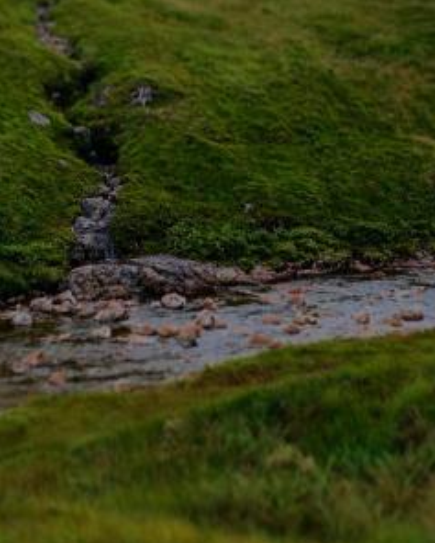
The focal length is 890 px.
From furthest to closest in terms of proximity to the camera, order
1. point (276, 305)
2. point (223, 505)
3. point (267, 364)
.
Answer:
point (276, 305) → point (267, 364) → point (223, 505)

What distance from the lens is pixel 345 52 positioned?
58.9 meters

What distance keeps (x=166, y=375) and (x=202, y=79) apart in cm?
3068

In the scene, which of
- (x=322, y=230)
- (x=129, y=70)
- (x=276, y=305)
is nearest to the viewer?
(x=276, y=305)

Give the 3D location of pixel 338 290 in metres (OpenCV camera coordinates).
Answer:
(4.61, 0.71, 34.22)

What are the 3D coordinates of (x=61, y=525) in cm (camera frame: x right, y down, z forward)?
(-198, 321, 1146)

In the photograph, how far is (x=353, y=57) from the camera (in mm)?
58207

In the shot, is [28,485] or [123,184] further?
[123,184]

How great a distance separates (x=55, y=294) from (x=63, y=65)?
25006 millimetres

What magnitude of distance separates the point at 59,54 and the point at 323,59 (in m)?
16.8

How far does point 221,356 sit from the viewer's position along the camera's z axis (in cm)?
2579

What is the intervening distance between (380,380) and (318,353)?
4.18m

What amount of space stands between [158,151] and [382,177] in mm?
11122

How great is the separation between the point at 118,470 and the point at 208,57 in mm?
43472

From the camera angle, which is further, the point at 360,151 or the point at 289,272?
the point at 360,151

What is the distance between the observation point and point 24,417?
1865 centimetres

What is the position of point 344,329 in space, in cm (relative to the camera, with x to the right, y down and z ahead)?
(406, 183, 2895)

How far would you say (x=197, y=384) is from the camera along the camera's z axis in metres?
20.0

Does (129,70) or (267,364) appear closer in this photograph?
(267,364)

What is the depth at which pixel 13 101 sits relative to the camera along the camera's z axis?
47.2m

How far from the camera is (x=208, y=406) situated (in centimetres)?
1621

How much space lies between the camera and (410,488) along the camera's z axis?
42.9ft

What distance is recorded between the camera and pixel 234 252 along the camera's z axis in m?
37.1
